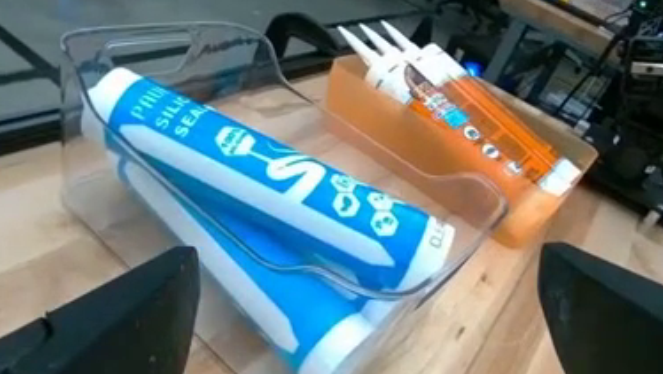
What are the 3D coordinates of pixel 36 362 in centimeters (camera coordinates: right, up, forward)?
(-3.3, -2.0, 6.3)

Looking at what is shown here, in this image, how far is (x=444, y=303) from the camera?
430mm

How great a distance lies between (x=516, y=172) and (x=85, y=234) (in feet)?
1.232

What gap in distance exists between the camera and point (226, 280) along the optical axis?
32.5 cm

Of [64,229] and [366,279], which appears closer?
[366,279]

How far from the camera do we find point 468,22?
4.113 metres

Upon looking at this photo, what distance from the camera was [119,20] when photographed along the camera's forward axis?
2676mm

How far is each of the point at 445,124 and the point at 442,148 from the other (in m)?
0.030

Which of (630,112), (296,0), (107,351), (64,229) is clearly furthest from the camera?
(296,0)

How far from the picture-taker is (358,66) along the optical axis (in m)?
0.603

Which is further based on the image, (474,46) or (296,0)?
(296,0)

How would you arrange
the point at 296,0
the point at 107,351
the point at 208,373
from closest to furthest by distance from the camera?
1. the point at 107,351
2. the point at 208,373
3. the point at 296,0

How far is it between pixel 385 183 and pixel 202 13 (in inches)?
110.97

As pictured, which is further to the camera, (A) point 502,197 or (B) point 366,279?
(A) point 502,197

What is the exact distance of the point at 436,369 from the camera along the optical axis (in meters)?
0.372

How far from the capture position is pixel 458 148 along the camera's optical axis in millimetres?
524

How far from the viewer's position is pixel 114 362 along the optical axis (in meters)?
0.074

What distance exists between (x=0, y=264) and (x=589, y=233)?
1.802 feet

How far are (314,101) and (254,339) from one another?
35.4 cm

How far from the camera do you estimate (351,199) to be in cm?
31.3

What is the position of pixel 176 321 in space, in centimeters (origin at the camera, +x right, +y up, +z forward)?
(-2.5, -2.2, 9.4)

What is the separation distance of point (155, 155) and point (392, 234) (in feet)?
0.461

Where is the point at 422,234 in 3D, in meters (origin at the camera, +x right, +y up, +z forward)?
(0.049, -0.025, 0.309)
